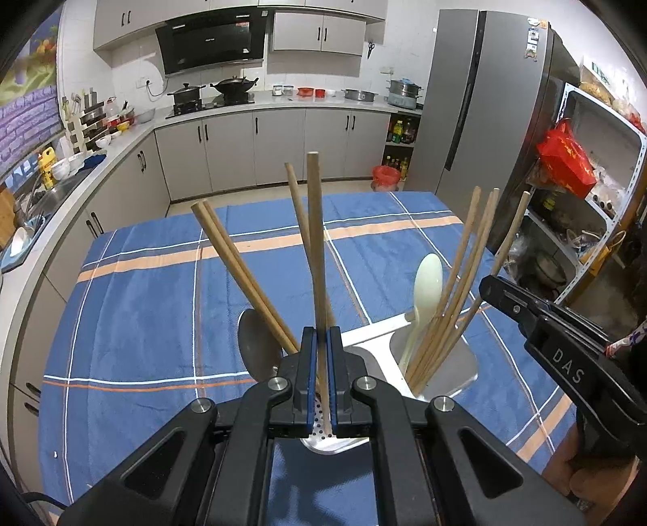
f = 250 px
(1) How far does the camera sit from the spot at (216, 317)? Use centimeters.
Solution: approximately 29.2cm
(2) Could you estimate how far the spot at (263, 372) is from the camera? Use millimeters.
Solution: approximately 141mm
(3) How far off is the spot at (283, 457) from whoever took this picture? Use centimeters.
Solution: approximately 18.8cm
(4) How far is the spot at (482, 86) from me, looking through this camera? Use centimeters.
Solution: approximately 93.0cm
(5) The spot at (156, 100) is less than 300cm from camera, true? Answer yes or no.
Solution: yes
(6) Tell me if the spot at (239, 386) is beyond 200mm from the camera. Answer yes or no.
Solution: yes
